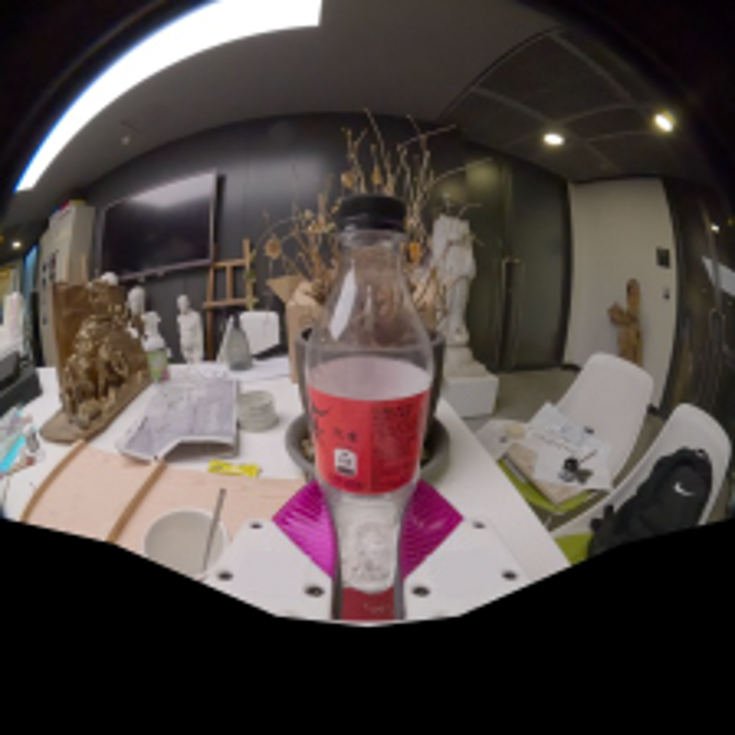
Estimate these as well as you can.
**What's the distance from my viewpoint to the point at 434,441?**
approximately 1.5ft

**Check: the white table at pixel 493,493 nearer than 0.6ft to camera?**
no

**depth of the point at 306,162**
approximately 6.6ft

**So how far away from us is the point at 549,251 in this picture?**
approximately 9.1ft

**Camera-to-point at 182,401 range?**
approximately 2.0ft

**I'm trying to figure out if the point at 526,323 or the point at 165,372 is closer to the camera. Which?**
the point at 165,372

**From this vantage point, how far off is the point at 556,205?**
approximately 8.5ft

